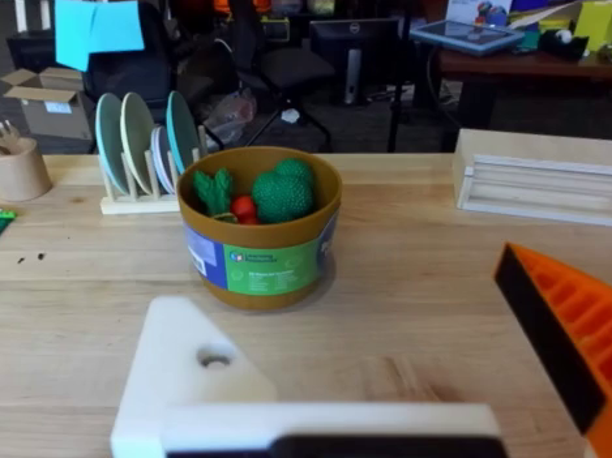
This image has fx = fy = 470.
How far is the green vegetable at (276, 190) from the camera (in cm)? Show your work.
True span ≈ 5.5 cm
Edges: (251, 192), (313, 189)
Span in the image = √((313 - 251)² + (192 - 189)²) = 62 px
Depth = focal length × true span / span in the image = 470 × 5.5 / 62 = 41.7 cm
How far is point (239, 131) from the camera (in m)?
2.840
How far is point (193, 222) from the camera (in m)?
0.368
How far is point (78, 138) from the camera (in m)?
2.882
